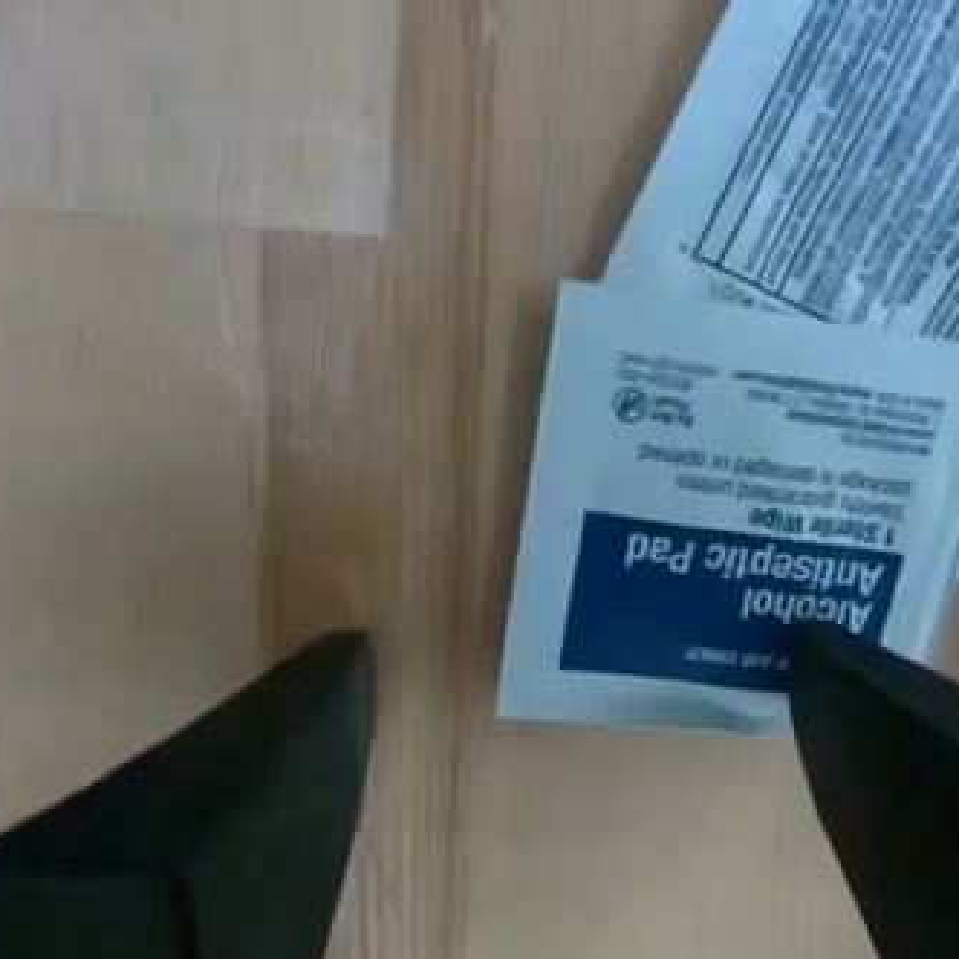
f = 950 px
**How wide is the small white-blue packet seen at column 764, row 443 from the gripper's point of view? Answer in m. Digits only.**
0.046

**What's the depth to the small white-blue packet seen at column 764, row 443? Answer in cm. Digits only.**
9.6

